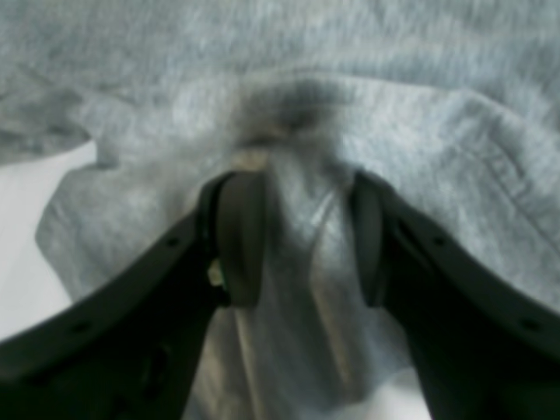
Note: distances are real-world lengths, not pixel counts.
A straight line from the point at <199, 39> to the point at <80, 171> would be 75mm long.
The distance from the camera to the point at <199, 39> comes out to 137mm.
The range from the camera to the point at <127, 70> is 146mm.
